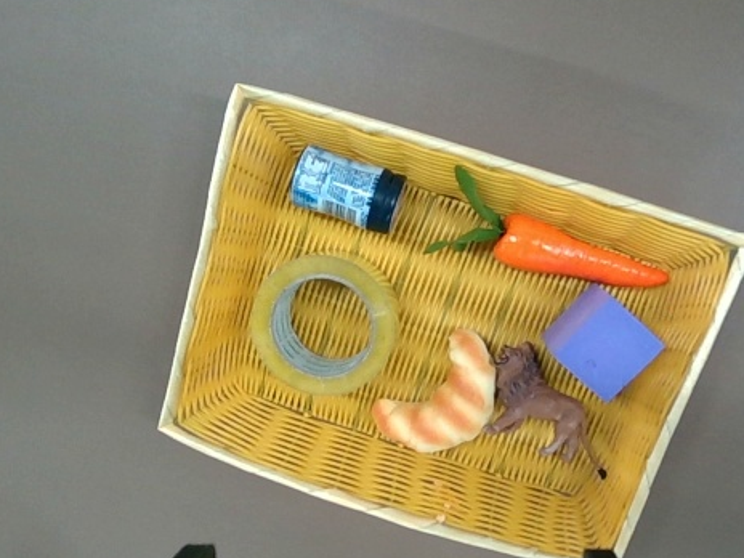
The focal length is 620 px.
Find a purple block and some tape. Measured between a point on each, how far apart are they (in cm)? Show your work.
Purple block: pixel (597, 339), depth ~ 46.1 cm
Tape: pixel (311, 374), depth ~ 49.2 cm
Difference across the image ~ 22.0 cm
Depth difference = 49.2 - 46.1 = 3.1 cm
Straight-line distance = sqrt(difference across the image**2 + depth difference**2) = sqrt(22.0**2 + 3.1**2) = 22.2 cm
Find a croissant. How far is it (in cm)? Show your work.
Position in the image: (433, 424)
Edge pixels: (400, 441), (489, 361)
Size in pixels = sqrt((489 - 400)**2 + (441 - 361)**2) = 120 px
Real size ~ 10.1 cm
Distance from the camera = focal length * real size / size in pixels = 620 * 10.1 / 120 = 52.2 cm
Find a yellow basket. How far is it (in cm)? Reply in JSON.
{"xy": [491, 494], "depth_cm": 53.5}
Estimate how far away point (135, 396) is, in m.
0.555
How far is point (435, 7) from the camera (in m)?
0.476
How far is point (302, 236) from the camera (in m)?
0.514
